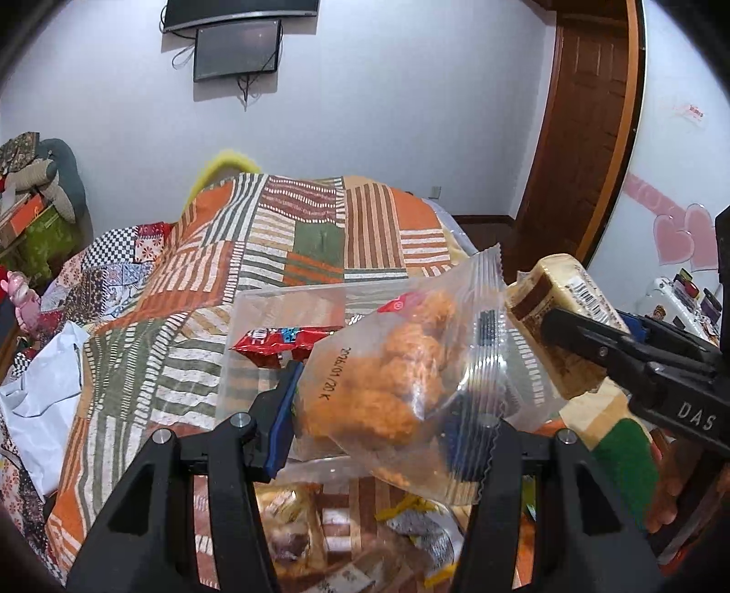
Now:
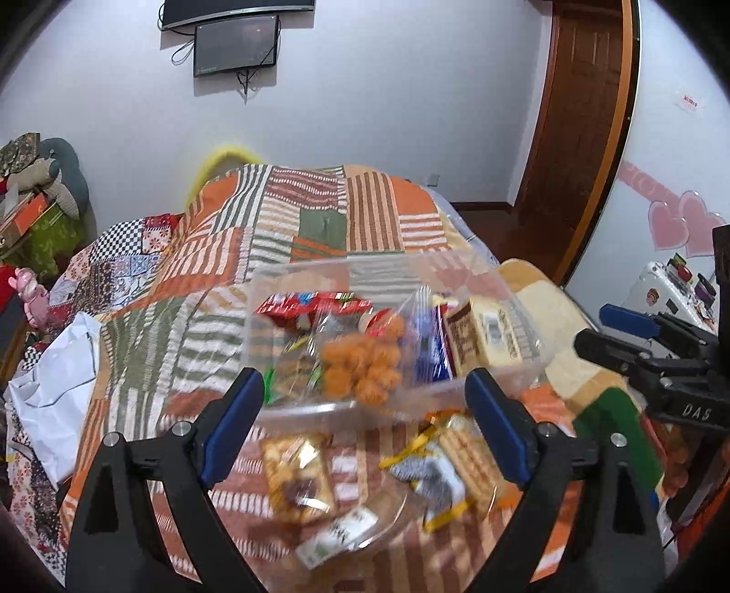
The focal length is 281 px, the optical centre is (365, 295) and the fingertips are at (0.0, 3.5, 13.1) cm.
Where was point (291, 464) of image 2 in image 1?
[277, 517]
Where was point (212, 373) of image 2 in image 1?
[192, 406]
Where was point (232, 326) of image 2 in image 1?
[215, 354]
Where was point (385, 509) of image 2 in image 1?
[380, 567]
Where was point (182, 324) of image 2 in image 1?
[162, 349]
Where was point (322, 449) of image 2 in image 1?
[311, 502]
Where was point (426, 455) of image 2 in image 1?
[426, 510]
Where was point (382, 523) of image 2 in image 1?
[377, 583]
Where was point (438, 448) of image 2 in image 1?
[440, 503]
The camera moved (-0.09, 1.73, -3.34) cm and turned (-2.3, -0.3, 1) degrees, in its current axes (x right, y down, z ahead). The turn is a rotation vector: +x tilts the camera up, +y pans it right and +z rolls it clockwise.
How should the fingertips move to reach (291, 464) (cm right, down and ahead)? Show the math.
Match in image 1: (277, 517)
Lens distortion: too large to triangulate
Depth by eye ≈ 17.1 cm
Right of the camera ≈ -5.4 cm
Down from the camera ≈ 12.2 cm
From the fingertips = (right, down, depth) − fingertips = (-5.4, 12.2, 17.1) − (0.0, 3.5, 13.1) = (-5.4, 8.7, 4.0) cm
Would the fingertips close on that exact spot? no
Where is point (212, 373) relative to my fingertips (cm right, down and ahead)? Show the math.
Match in image 1: (192, 406)
Lens distortion: too large to triangulate
Depth by eye ≈ 24.3 cm
Right of the camera ≈ -15.4 cm
Down from the camera ≈ 7.8 cm
From the fingertips = (right, down, depth) − fingertips = (-15.4, 7.8, 24.3) − (0.0, 3.5, 13.1) = (-15.4, 4.3, 11.2) cm
Would the fingertips close on that exact spot? no
